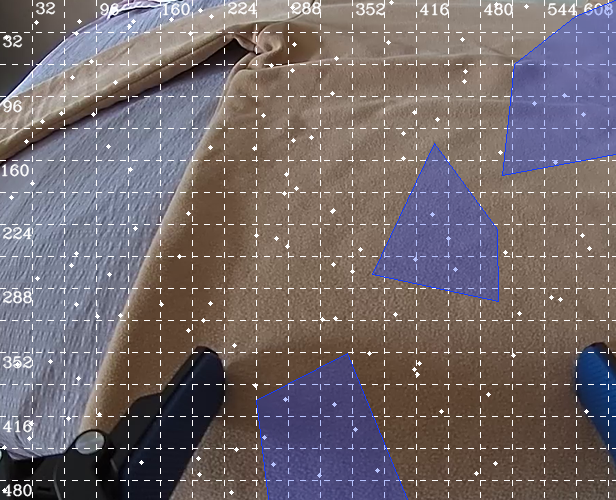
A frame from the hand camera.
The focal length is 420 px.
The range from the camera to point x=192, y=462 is 9.8 centimetres.
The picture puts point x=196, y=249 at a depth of 14.2 centimetres.
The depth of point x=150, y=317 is 12.5 centimetres.
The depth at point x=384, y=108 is 18.2 centimetres.
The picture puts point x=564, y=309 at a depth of 10.6 centimetres.
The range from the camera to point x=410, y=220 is 13.7 centimetres.
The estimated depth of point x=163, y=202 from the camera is 16.8 centimetres.
